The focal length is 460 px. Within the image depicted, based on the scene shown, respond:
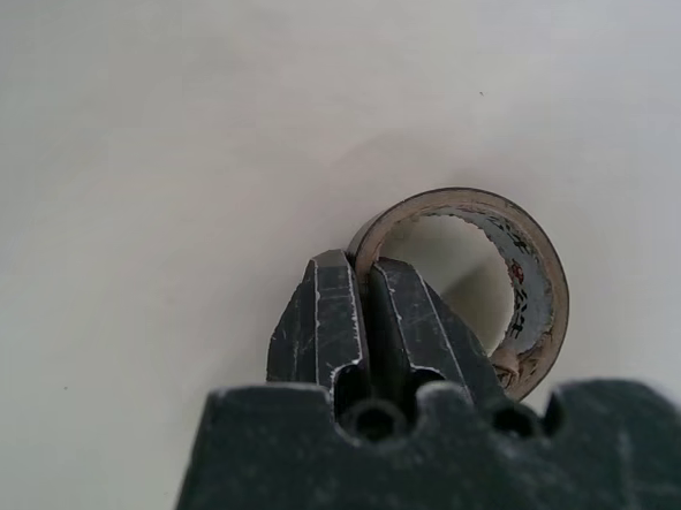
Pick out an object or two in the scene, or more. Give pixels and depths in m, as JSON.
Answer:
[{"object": "tape roll", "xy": [504, 284], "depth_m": 0.116}]

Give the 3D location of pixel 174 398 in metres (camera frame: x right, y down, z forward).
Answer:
(-0.040, 0.035, 0.107)

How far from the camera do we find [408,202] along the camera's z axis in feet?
0.373

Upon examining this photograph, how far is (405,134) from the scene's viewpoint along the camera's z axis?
0.385ft

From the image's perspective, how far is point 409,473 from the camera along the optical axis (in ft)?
0.166

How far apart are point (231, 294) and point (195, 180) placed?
0.095 feet

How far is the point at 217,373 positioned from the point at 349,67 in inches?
3.30

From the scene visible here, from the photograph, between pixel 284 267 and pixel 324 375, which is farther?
pixel 284 267

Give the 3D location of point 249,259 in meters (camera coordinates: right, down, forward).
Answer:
(-0.022, 0.001, 0.110)

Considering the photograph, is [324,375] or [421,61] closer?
[324,375]

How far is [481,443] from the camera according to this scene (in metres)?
0.054

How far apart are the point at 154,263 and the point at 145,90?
0.042 m

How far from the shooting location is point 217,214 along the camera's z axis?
110mm

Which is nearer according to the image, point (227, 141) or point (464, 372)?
point (464, 372)

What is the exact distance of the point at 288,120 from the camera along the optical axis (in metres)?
0.114

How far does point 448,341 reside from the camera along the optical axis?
0.068 meters

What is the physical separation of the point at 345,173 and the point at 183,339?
0.057 meters

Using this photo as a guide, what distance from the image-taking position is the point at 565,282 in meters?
0.108
